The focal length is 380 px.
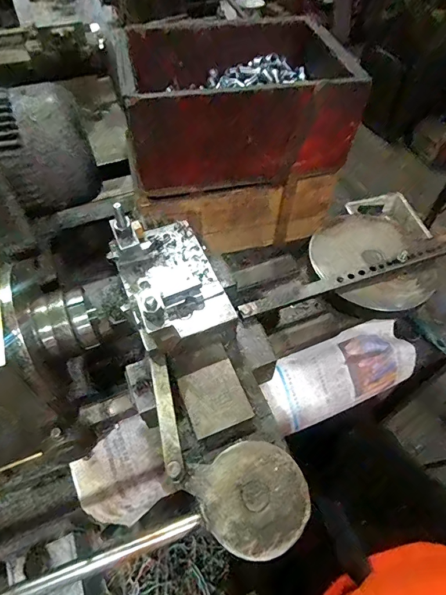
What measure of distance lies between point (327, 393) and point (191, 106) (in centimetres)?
46.5

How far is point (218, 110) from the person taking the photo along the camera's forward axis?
1.735 ft

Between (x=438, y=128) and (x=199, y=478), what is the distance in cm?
247.9

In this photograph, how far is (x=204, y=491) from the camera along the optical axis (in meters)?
0.363

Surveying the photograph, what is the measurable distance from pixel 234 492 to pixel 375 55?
250.8 cm

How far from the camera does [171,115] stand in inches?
20.61

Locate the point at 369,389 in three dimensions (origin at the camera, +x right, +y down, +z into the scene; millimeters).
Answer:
(232, 146, 595)

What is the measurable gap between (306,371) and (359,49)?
2.265m

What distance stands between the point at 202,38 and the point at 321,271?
45.2 cm

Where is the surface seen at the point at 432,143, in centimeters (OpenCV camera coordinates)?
(125.9, -92.4, 226.0)

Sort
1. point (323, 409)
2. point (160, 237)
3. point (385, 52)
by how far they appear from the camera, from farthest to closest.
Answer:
point (385, 52) > point (323, 409) > point (160, 237)

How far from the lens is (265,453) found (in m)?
0.380

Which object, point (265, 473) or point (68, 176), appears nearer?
point (265, 473)

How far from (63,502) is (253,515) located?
12.50 inches

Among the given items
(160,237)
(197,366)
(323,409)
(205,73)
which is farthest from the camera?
(205,73)

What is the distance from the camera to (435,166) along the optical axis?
2.389m

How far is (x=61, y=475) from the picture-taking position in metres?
0.529

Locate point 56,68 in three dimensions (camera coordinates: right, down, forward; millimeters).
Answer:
(-462, -633, 1039)

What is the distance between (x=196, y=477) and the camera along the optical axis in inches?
14.62

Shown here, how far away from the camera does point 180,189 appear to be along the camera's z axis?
60.7 cm

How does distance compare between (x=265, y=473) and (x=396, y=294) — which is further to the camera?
(x=396, y=294)

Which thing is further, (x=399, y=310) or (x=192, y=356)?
(x=399, y=310)

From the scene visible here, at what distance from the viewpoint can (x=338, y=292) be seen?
0.533 m
